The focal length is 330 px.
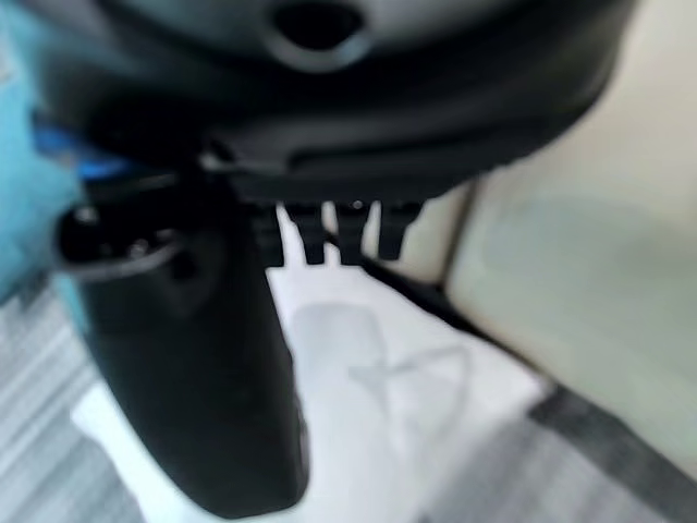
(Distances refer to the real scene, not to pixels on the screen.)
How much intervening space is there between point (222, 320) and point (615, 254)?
19.9 cm

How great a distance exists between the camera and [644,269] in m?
0.167

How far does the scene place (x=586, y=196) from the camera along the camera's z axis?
16.6 cm

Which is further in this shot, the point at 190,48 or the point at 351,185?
the point at 351,185

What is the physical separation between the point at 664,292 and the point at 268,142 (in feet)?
0.690

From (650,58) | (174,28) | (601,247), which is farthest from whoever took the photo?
(601,247)

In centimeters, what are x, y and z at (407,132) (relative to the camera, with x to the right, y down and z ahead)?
(0.9, -2.2, 5.1)

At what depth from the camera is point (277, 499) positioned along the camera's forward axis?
0.098 metres

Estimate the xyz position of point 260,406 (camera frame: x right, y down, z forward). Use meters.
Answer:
(-0.021, 0.032, 0.078)

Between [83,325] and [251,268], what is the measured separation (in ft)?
0.100

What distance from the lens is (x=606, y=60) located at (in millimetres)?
49

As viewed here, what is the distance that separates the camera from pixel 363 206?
118 millimetres

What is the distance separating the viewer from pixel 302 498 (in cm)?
10.6

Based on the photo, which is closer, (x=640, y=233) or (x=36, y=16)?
(x=36, y=16)

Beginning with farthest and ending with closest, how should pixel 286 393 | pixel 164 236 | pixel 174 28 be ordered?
pixel 286 393 → pixel 164 236 → pixel 174 28

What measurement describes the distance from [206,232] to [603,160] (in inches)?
7.03

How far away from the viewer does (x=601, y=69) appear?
50mm

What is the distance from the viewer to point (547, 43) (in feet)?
0.141

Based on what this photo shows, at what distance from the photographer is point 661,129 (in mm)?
134

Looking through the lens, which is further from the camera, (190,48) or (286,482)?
(286,482)

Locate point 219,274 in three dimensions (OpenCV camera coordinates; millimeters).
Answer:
(-24, 0, 62)

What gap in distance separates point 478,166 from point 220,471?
0.093 m
